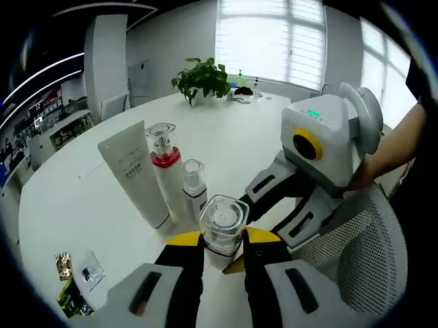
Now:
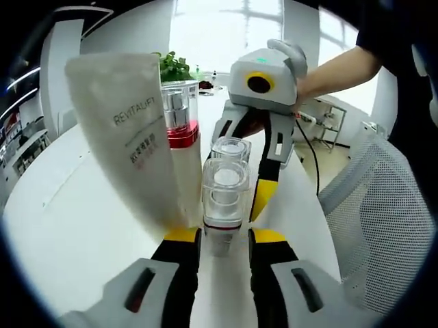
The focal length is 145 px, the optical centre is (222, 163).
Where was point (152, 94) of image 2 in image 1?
[139, 144]
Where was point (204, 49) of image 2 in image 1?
[249, 54]
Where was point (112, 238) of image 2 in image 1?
[124, 211]
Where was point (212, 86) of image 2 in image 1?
[252, 93]
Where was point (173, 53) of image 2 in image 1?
[213, 59]
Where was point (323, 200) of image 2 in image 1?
hidden
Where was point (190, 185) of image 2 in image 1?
[171, 190]
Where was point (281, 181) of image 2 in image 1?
hidden
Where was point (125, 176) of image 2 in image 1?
[124, 182]
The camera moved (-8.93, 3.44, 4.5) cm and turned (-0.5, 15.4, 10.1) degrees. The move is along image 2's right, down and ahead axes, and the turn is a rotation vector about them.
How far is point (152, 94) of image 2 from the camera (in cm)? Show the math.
In image 1: (139, 144)
Lens distortion: too large to triangulate
Depth by eye ≈ 6.5 cm
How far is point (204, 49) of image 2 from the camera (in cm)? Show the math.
In image 1: (249, 54)
Lens distortion: too large to triangulate
Depth by eye ≈ 174.8 cm
